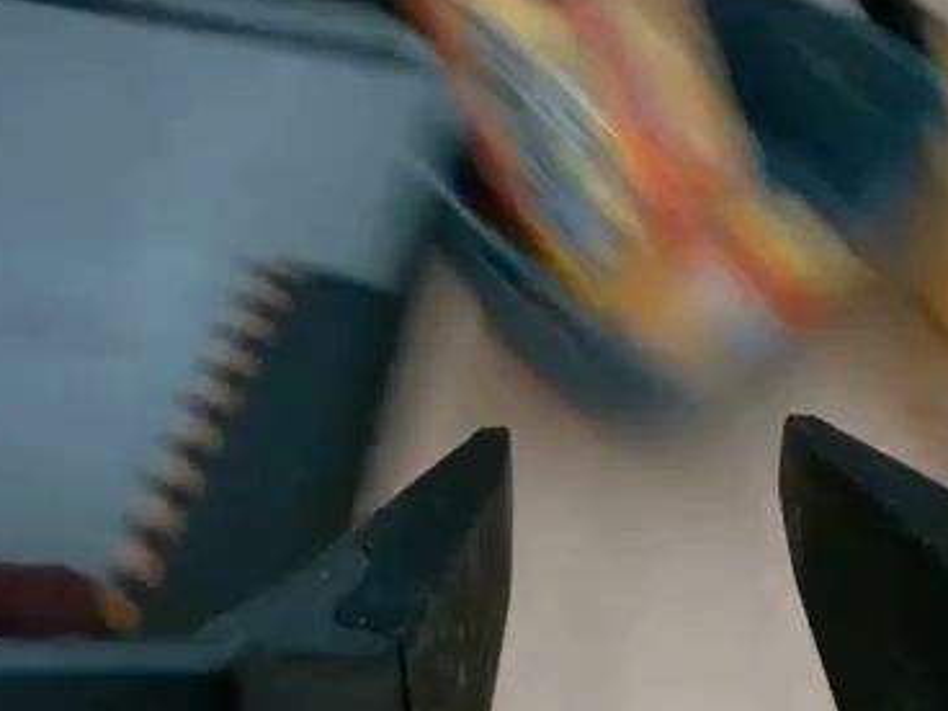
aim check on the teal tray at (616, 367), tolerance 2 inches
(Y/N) N
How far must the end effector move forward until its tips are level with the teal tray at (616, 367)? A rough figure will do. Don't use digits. Eight inches
